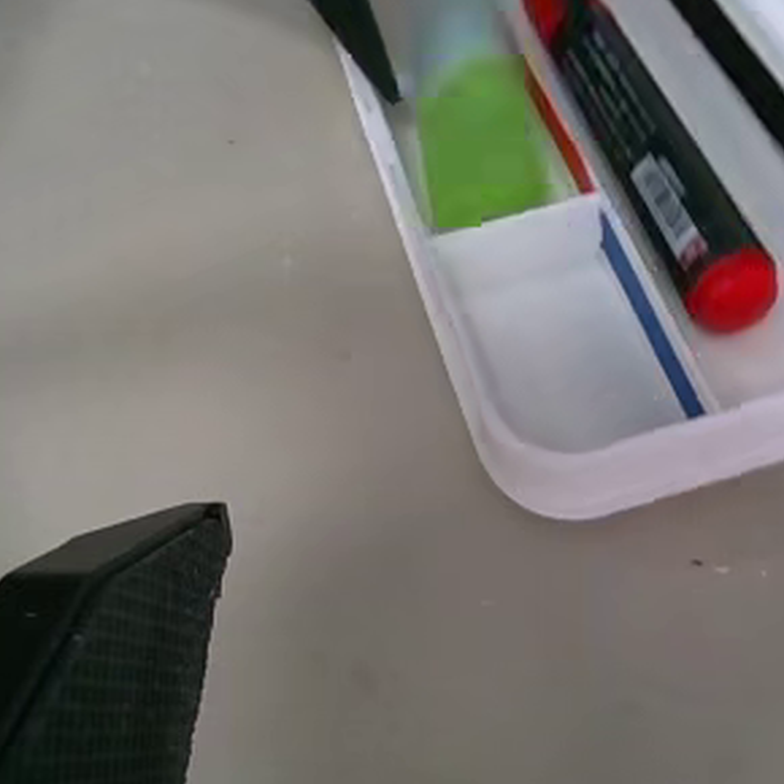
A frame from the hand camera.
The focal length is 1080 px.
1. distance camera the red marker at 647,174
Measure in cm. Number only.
22.9
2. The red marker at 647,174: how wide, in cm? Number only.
1.7
